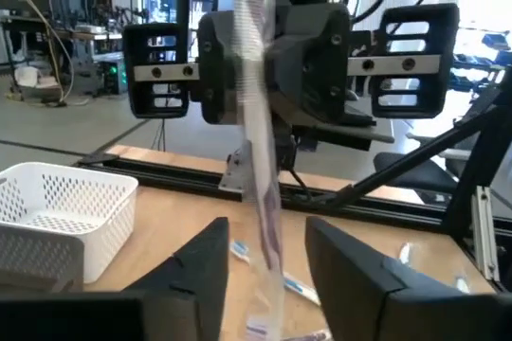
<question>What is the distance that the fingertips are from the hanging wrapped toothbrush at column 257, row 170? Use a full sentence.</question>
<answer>Distance from the claw tips to the hanging wrapped toothbrush at column 257, row 170 is estimated at 0.8 inches.</answer>
